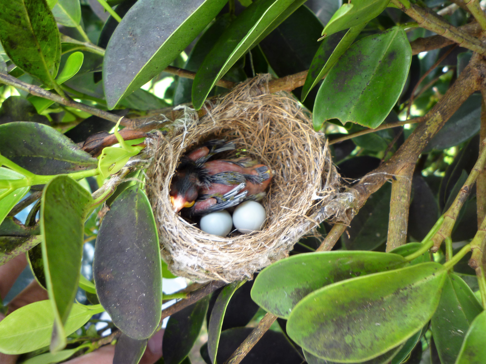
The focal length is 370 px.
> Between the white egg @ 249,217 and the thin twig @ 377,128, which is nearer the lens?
The thin twig is closer.
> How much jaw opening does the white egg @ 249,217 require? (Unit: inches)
0.6 inches
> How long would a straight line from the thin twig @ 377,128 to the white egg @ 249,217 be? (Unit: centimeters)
Just about 7.0 centimeters.
